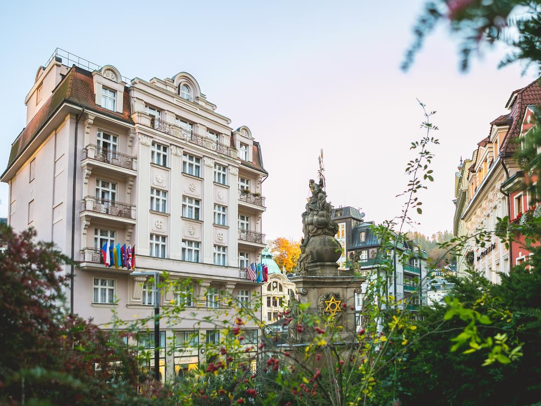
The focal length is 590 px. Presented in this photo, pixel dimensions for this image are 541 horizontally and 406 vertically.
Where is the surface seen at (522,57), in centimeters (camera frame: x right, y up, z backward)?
(150, 87, -350)

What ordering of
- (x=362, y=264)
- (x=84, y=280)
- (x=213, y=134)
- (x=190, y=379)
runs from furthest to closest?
(x=362, y=264) > (x=213, y=134) > (x=84, y=280) > (x=190, y=379)

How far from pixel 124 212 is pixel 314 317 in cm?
2492

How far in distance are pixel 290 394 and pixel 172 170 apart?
2457 centimetres

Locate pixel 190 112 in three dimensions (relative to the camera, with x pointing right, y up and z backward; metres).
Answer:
(-4.55, 5.12, -33.35)

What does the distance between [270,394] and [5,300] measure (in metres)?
3.00

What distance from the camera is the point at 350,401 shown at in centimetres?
827

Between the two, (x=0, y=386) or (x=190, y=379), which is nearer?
(x=0, y=386)

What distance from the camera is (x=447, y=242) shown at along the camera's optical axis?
736 centimetres

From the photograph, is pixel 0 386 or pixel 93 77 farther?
pixel 93 77

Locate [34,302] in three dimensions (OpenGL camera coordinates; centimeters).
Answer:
(-196, -83, -491)

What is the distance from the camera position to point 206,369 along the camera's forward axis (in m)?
6.36

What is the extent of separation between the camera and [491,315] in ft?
24.7

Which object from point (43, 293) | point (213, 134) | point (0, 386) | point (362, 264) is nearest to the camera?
point (0, 386)

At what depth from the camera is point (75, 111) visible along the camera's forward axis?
91.0ft

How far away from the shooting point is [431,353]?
915cm

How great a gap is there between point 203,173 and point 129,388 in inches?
1131

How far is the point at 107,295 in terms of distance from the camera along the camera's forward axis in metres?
28.0

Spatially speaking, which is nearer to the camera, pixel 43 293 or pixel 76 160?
pixel 43 293

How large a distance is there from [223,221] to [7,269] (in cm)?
2996

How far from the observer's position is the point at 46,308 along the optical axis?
506 centimetres

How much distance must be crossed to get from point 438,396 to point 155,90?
25.6 meters

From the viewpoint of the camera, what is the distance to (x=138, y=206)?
1157 inches
